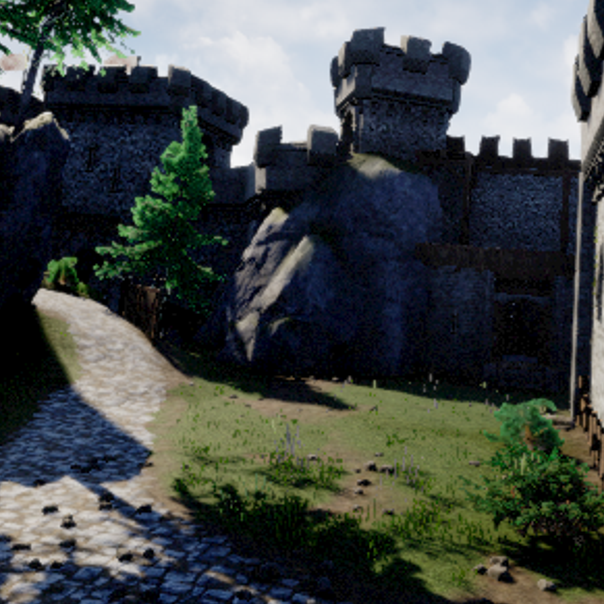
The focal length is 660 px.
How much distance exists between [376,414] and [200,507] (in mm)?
8372

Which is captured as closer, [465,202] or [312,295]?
[312,295]

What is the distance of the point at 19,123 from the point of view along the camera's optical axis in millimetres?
22832

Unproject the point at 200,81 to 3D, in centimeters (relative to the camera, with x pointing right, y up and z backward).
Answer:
(-734, 1642, -4838)

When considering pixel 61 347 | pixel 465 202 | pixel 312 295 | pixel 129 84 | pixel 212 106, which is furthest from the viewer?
pixel 212 106

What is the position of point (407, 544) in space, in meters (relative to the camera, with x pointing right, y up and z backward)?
(1.85, -3.88, -11.77)

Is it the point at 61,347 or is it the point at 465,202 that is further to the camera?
the point at 465,202

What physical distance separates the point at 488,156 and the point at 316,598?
31.7m

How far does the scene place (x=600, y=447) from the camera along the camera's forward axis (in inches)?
626

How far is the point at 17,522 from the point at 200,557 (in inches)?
128

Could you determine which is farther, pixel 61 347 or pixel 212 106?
pixel 212 106

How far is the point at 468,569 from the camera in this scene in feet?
33.7

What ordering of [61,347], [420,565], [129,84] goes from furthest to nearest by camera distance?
[129,84], [61,347], [420,565]

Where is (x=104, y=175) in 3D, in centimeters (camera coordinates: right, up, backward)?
(-1367, 943, -4893)

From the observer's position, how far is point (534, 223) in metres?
35.4

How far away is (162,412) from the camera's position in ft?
68.2

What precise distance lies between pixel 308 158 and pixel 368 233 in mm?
5706

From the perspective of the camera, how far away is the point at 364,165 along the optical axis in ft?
109

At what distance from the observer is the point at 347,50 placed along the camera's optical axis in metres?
36.0

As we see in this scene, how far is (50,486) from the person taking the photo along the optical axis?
1408 cm

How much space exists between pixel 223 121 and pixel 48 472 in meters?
42.2

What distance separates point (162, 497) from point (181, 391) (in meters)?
9.39

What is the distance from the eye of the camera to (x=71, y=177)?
49818mm
